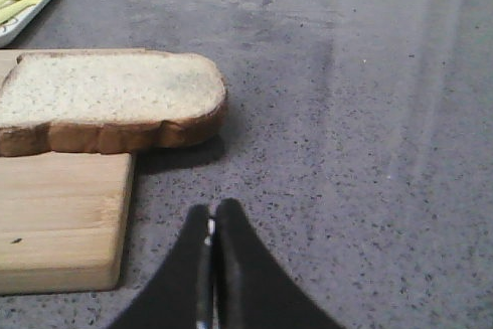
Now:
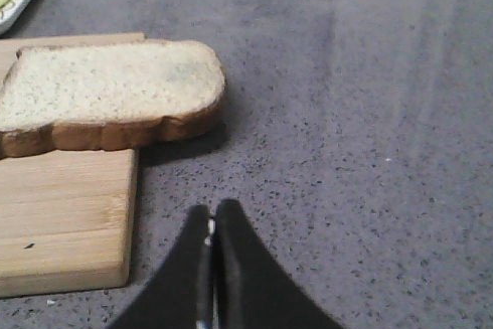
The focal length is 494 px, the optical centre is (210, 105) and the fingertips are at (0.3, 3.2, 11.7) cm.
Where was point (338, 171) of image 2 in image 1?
[339, 186]
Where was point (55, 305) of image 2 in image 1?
[39, 305]
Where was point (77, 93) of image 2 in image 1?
[77, 96]
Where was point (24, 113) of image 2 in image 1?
[21, 112]
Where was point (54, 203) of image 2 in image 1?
[46, 201]
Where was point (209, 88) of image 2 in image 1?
[210, 97]
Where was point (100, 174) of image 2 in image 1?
[94, 175]
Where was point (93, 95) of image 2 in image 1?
[92, 98]
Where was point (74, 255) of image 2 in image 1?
[64, 251]
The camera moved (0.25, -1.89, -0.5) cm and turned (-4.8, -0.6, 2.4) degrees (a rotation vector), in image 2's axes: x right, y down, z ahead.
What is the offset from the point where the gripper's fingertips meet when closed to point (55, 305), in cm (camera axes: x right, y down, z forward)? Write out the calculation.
Same point in image 1: (39, 305)
Lens distortion: small
Without the rotation = (39, 305) rotated by (4.8, 0.6, -2.4) degrees = (57, 264)
Disparity in y = 264 − 305 = -41 px
Pixels from centre = 264 − 105 = 159 px
Depth = (focal length × move down − pixels from centre × move ahead) / disparity = (494 × (-1.89) − 159 × (-0.5)) / (-41) = (-933.66 − (-79.5)) / (-41) = -854.16 / (-41) = 20.8 cm
Right of the camera ≈ -6.4 cm
Down from the camera ≈ 8.3 cm
From the fingertips = (right, down, depth) − fingertips = (-6.4, 8.3, 20.8) − (0.3, 3.2, 11.7) = (-6.7, 5.1, 9.1) cm
Would closing now pinch that exact spot? no
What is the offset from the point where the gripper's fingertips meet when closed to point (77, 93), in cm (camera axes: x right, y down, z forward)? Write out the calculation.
Same point in image 1: (77, 96)
Lens distortion: small
Without the rotation = (77, 96) rotated by (4.8, 0.6, -2.4) degrees = (81, 60)
Disparity in y = 60 − 93 = -33 px
Pixels from centre = 60 − 105 = -45 px
Depth = (focal length × move down − pixels from centre × move ahead) / disparity = (494 × (-1.89) − (-45) × (-0.5)) / (-33) = (-933.66 − 22.5) / (-33) = -956.16 / (-33) = 29.0 cm
Right of the camera = (x − centre x) × depth / focal length = (77 − 210) × 29.0 / 494 = -7.8 cm
Down from the camera = (y − centre y) × depth / focal length = (93 − 105) × 29.0 / 494 = -0.7 cm
From the fingertips = (right, down, depth) − fingertips = (-7.8, -0.7, 29.0) − (0.3, 3.2, 11.7) = (-8.1, -3.9, 17.3) cm
Would closing now pinch that exact spot? no
